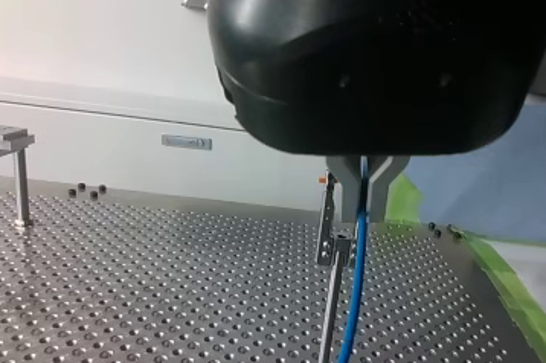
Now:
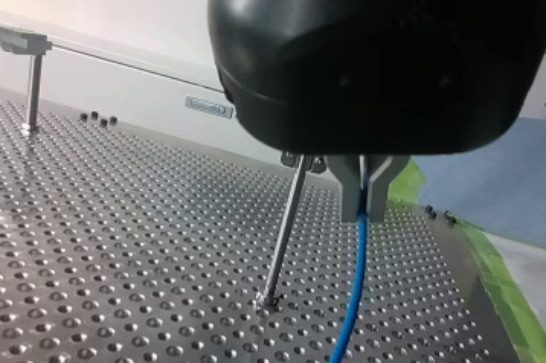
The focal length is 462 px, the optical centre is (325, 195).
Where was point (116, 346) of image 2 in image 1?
out of view
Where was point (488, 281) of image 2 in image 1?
[512, 307]
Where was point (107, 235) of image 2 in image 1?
[142, 349]
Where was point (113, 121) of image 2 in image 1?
[102, 190]
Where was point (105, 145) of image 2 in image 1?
[105, 226]
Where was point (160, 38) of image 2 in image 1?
[123, 76]
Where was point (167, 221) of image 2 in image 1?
[194, 314]
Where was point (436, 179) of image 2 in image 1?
[428, 184]
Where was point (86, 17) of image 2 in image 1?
[41, 65]
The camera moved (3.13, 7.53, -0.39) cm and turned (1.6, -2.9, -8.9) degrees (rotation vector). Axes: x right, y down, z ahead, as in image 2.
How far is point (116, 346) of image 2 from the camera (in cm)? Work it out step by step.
Match in image 1: out of view, so can't triangulate
Depth by eye ≈ 25.5 cm
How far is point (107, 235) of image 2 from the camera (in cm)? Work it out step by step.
Match in image 1: (142, 349)
Lens distortion: small
With the camera's turn undone = (142, 349) rotated by (-1.6, 2.9, 8.9) degrees = (145, 332)
Disparity in y = 332 - 235 = 97 px
Pixels from centre = 332 - 195 = 137 px
Depth = (focal length * move down - pixels from centre * move ahead) / disparity = (462 * 7.53 - 137 * (-0.39)) / 97 = (3478.86 - (-53.43)) / 97 = 3532.29 / 97 = 36.4 cm
